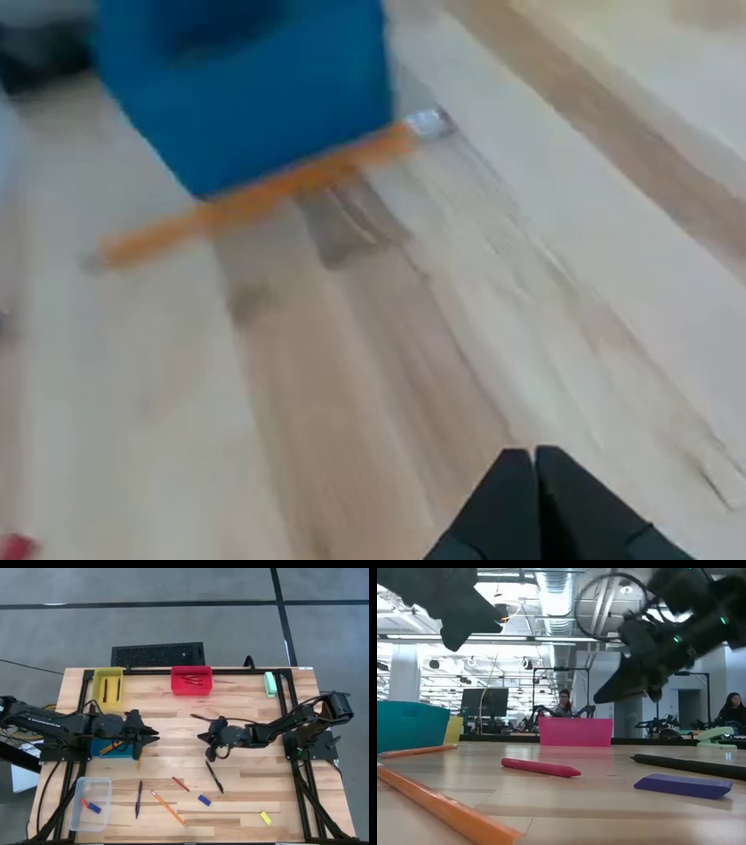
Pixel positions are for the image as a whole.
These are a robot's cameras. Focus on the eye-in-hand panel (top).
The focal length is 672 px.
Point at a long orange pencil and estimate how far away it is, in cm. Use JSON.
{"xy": [264, 190], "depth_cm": 32.0}
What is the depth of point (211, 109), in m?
0.285
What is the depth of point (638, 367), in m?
0.224
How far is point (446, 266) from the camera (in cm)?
27.0
